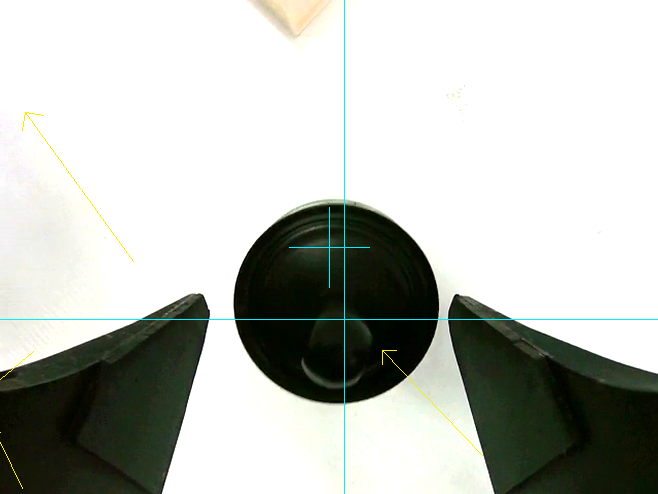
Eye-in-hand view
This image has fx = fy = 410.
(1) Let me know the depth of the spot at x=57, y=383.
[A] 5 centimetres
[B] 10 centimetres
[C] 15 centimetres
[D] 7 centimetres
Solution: D
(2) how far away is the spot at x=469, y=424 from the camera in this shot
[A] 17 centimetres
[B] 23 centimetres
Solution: B
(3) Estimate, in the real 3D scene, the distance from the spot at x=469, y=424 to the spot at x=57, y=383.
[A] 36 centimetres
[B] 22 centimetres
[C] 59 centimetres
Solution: B
